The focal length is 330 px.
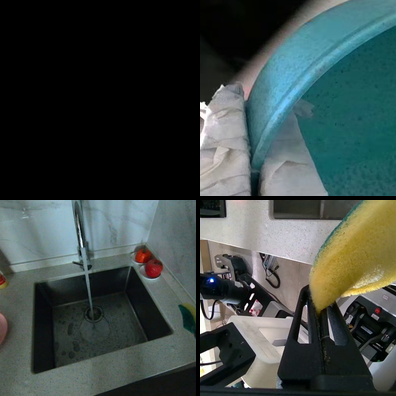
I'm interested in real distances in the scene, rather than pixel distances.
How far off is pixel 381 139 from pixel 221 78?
14.6cm

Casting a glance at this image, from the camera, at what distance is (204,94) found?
28.3cm

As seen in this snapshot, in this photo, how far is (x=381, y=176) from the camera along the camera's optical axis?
0.661 ft

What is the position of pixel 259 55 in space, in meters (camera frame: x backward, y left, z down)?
(-0.289, 0.034, -0.037)

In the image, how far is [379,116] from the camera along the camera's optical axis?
0.626ft

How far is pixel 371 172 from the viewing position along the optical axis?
0.20 metres

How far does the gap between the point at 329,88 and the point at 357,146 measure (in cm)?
4.2

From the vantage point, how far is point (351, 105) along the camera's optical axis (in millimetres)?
180

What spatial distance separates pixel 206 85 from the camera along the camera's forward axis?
283mm

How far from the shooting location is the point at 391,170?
203mm

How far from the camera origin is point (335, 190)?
0.19m

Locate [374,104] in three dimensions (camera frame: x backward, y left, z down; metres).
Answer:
(-0.185, -0.038, 0.004)

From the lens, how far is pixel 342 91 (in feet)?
0.57

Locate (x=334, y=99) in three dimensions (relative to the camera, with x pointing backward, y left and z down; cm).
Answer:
(-17.5, -1.7, 0.1)
